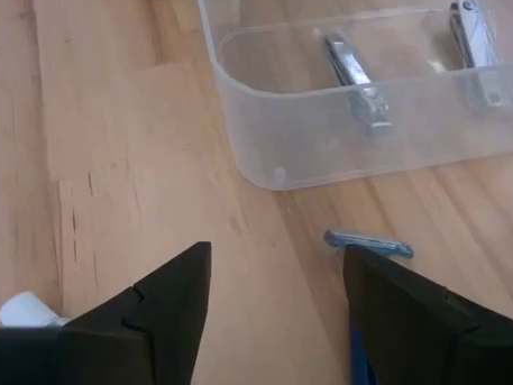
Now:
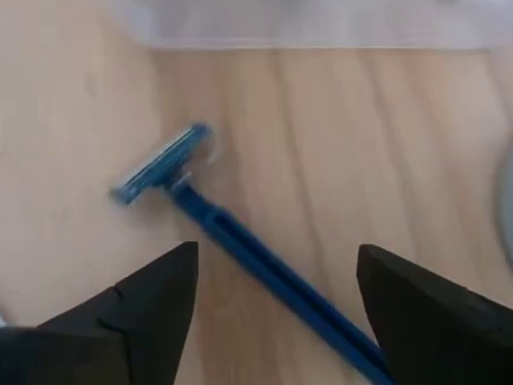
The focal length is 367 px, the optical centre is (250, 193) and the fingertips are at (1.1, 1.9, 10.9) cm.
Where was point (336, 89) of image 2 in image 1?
[419, 199]
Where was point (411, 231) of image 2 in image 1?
[508, 291]
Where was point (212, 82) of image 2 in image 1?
[325, 208]
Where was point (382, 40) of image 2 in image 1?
[443, 156]
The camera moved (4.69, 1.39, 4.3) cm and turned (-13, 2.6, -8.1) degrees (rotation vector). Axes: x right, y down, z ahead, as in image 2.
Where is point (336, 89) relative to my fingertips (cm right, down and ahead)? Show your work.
Same point in image 1: (419, 199)
Lens distortion: small
Corrected for the turn = (419, 199) rotated by (13, -2.6, 8.1) degrees = (405, 138)
Shift in x = 405 − 336 = 69 px
Pixels from centre = 405 − 250 = 155 px
Depth = (focal length × move right − pixels from centre × move ahead) / shift = (367 × 4.69 − 155 × 4.3) / 69 = (1721.23 − 666.5) / 69 = 1054.73 / 69 = 15.3 cm
Right of the camera = (x − centre x) × depth / focal length = (336 − 250) × 15.3 / 367 = 3.6 cm
Down from the camera = (y − centre y) × depth / focal length = (89 − 193) × 15.3 / 367 = -4.3 cm
From the fingertips = (right, down, depth) − fingertips = (3.6, -4.3, 15.3) − (1.1, 1.9, 10.9) = (2.5, -6.2, 4.4) cm
Between the fingers? no
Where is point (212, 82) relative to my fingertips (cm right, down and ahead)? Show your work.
Same point in image 1: (325, 208)
Lens distortion: small
Corrected for the turn = (325, 208) rotated by (13, -2.6, 8.1) degrees = (312, 134)
Shift in x = 312 − 212 = 100 px
Pixels from centre = 312 − 250 = 62 px
Depth = (focal length × move right − pixels from centre × move ahead) / shift = (367 × 4.69 − 62 × 4.3) / 100 = (1721.23 − 266.6) / 100 = 1454.63 / 100 = 14.5 cm
Right of the camera = (x − centre x) × depth / focal length = (212 − 250) × 14.5 / 367 = -1.5 cm
Down from the camera = (y − centre y) × depth / focal length = (82 − 193) × 14.5 / 367 = -4.4 cm
From the fingertips = (right, down, depth) − fingertips = (-1.5, -4.4, 14.5) − (1.1, 1.9, 10.9) = (-2.6, -6.3, 3.6) cm
Between the fingers? no
